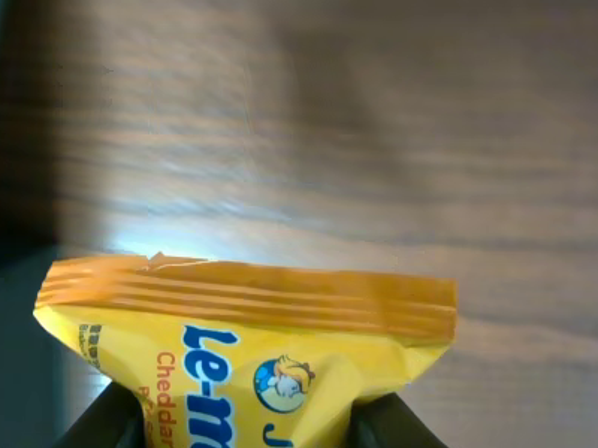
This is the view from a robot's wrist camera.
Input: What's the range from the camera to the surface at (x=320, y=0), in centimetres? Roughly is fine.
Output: approximately 17 cm
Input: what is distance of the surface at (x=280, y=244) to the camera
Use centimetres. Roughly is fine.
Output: approximately 19 cm
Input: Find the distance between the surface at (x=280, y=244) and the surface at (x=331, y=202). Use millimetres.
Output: approximately 25 mm
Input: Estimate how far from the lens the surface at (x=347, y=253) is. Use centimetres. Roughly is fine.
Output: approximately 19 cm
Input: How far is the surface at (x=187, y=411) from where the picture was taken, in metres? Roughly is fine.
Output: approximately 0.07 m
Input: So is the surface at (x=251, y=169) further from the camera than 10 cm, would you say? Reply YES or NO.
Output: YES
